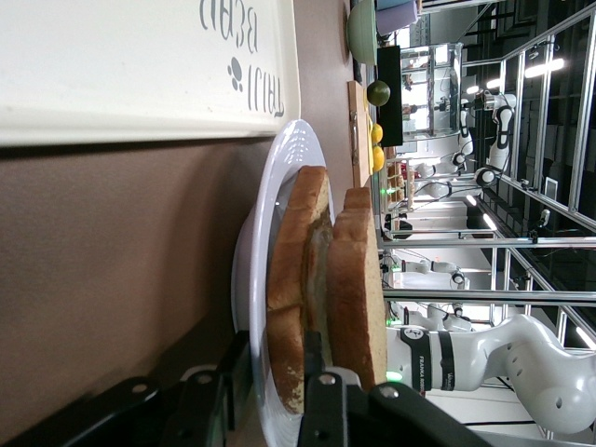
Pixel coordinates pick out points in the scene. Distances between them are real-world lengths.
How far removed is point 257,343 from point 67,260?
76 millimetres

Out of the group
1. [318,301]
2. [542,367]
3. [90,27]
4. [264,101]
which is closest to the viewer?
[90,27]

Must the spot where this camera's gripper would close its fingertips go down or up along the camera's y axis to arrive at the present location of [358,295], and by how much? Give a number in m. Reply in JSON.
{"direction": "up", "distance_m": 0.031}

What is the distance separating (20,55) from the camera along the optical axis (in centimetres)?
9.0

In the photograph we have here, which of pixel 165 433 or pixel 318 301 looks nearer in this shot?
pixel 165 433

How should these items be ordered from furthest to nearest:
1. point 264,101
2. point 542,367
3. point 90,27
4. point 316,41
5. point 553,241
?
point 553,241
point 542,367
point 316,41
point 264,101
point 90,27

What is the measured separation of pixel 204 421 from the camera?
0.293 ft

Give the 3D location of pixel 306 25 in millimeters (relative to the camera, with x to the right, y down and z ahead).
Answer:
(7, -229, 406)

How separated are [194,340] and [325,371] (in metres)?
0.070

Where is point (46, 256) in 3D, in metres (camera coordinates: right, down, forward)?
(-0.069, 0.008, 0.097)

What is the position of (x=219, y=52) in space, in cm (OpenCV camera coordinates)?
(-4.4, -9.5, 19.5)

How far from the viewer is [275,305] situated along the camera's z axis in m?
0.184

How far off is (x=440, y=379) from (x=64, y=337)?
2.302 ft

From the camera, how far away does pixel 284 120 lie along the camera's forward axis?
307 mm

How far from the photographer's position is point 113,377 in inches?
4.63

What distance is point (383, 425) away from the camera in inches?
4.12

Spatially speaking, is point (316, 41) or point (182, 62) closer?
point (182, 62)

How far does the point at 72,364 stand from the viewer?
0.339 feet

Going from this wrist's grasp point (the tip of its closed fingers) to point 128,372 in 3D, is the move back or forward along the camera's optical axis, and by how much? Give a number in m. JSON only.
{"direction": "back", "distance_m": 0.040}

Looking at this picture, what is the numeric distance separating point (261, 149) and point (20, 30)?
0.560ft

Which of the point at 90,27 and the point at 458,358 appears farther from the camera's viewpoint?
the point at 458,358

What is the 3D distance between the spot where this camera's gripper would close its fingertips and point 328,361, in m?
0.028

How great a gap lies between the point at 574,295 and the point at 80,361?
5.128 feet

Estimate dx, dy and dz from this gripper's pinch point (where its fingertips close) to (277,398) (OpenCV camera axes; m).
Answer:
(-0.001, 0.024, 0.018)

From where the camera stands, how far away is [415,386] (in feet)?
2.240

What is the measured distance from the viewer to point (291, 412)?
194 mm

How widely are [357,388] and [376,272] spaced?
108mm
